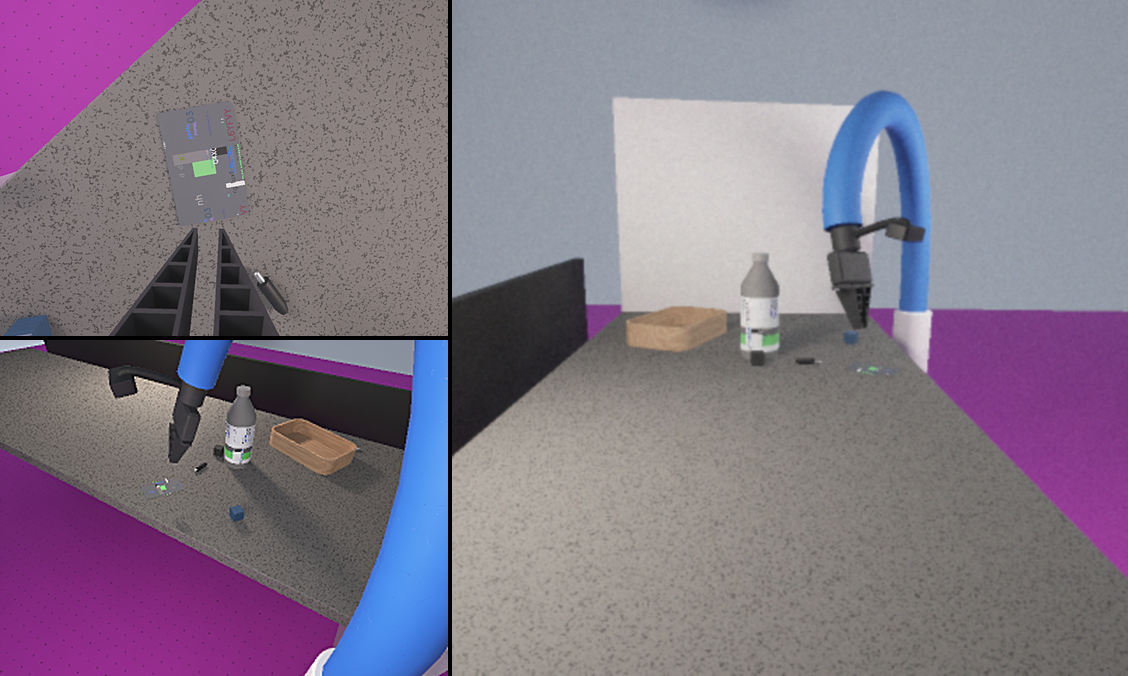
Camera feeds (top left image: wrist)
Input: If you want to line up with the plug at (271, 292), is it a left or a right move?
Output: Should be right.
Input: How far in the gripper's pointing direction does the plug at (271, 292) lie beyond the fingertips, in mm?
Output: 36 millimetres along the approach axis.
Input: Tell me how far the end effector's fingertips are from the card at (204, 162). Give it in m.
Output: Around 0.073 metres, I'd say.
